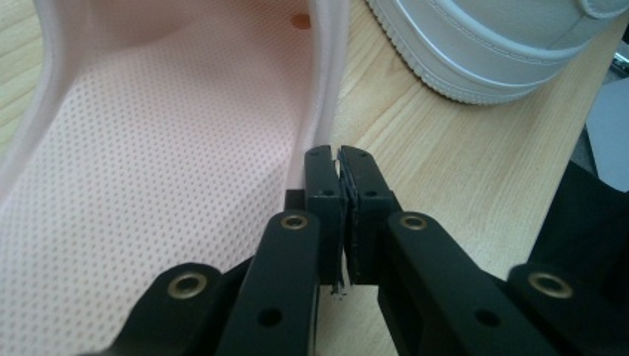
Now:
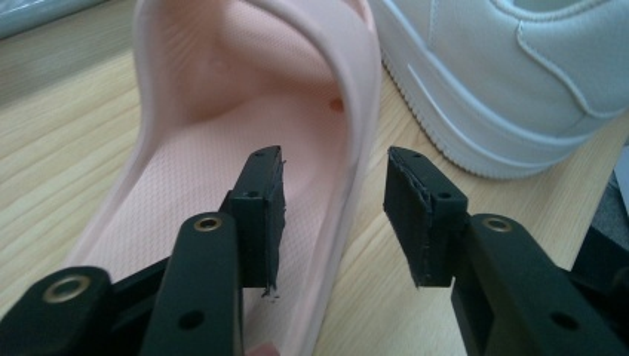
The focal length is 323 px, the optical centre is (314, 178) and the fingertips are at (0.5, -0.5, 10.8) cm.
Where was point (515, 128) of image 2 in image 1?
[502, 39]
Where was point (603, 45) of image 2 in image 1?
out of view
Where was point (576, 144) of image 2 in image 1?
[570, 54]
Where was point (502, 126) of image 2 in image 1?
[487, 38]
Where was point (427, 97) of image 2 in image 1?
[404, 13]
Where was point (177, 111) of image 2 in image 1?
[97, 31]
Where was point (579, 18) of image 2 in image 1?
out of view
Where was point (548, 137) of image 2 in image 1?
[538, 48]
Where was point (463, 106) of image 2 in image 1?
[444, 17]
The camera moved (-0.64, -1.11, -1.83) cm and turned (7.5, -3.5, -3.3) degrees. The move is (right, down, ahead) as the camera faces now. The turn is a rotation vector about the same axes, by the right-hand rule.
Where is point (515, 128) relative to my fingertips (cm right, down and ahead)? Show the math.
Same point in image 1: (502, 39)
Lens distortion: small
Corrected for the turn = (502, 39) rotated by (-7.5, 3.5, 3.3) degrees = (527, 94)
Shift in y = 94 - 128 = -34 px
Pixels from centre = 94 - 178 = -84 px
Depth = (focal length * move down - pixels from centre * move ahead) / shift = (323 * (-1.11) - (-84) * (-1.83)) / (-34) = (-358.53 - 153.72) / (-34) = -512.25 / (-34) = 15.1 cm
Right of the camera = (x - centre x) * depth / focal length = (515 - 314) * 15.1 / 323 = 9.4 cm
Down from the camera = (y - centre y) * depth / focal length = (128 - 178) * 15.1 / 323 = -2.3 cm
From the fingertips = (right, down, depth) - fingertips = (9.4, -2.3, 15.1) - (0.5, -0.5, 10.8) = (8.9, -1.8, 4.3) cm
Between the fingers? no
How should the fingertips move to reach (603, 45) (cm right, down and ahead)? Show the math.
Same point in image 1: out of view, so can't triangulate
Depth ≈ 11.7 cm
Right of the camera = (x - centre x) * depth / focal length = (603 - 314) * 11.7 / 323 = 10.5 cm
Down from the camera = (y - centre y) * depth / focal length = (45 - 178) * 11.7 / 323 = -4.8 cm
From the fingertips = (right, down, depth) - fingertips = (10.5, -4.8, 11.7) - (0.5, -0.5, 10.8) = (10.0, -4.3, 0.9) cm
Between the fingers? no
